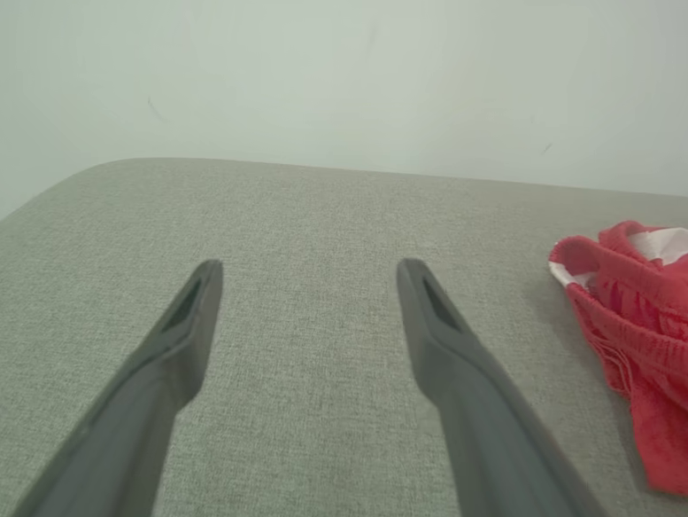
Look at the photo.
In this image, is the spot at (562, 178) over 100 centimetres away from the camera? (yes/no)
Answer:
No.
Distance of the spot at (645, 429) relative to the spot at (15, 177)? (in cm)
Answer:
90.0
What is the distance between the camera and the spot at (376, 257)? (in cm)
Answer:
33.3
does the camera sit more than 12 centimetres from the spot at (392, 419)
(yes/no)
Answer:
Yes.
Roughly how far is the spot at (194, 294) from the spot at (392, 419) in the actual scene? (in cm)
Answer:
16.0
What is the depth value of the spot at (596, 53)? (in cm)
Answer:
60.1
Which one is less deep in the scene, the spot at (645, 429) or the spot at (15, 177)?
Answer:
spot at (645, 429)
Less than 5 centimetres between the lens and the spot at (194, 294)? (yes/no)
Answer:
No.
